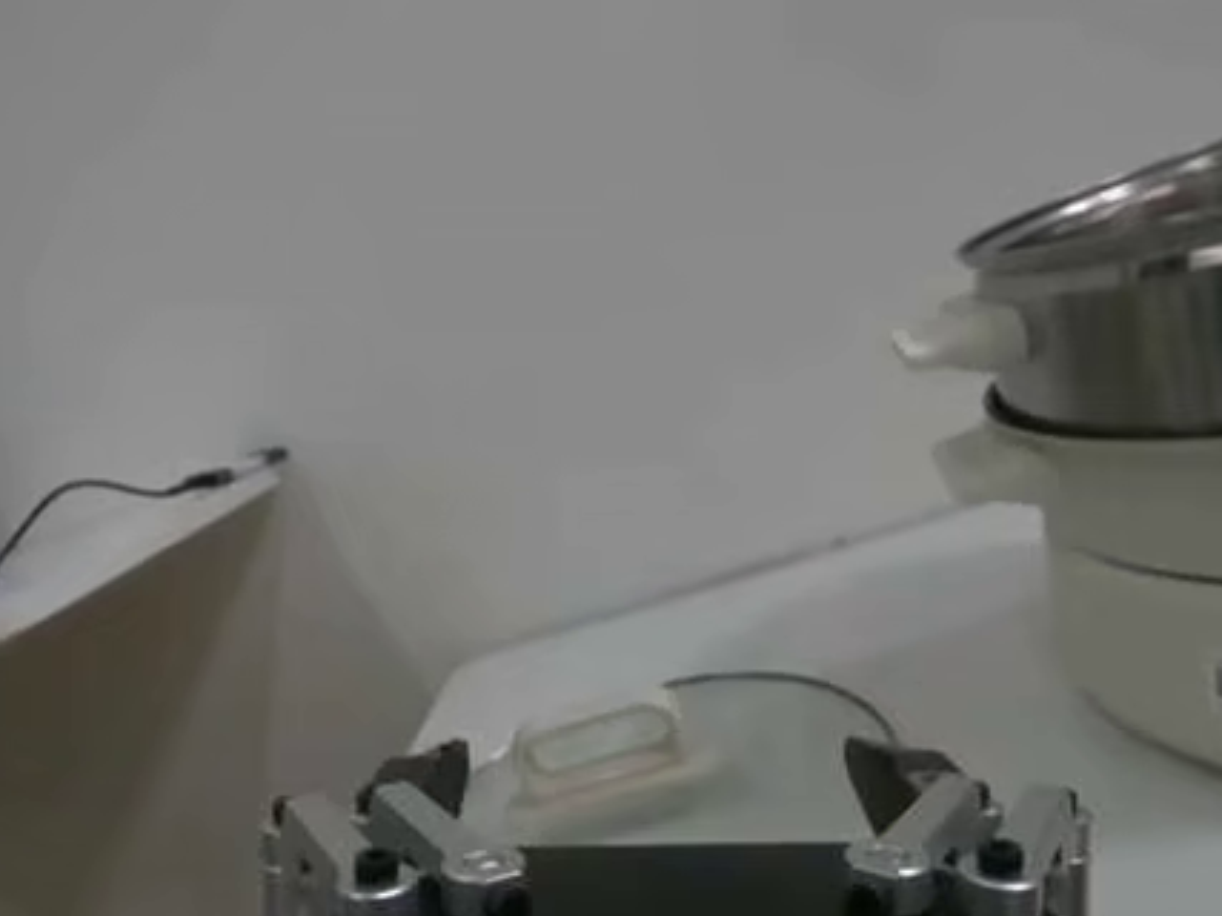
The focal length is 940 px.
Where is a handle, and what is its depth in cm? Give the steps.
Pixel: (974, 333)
Opposite edges: (894, 333), (1025, 333)
Apparent size = 1025 - 894 = 131 px
Physical size ≈ 5.3 cm
Depth = focal length × physical size / apparent size = 940 × 5.3 / 131 = 38.0 cm
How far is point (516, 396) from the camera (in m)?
0.738
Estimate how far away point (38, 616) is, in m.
0.470
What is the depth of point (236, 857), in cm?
88.1
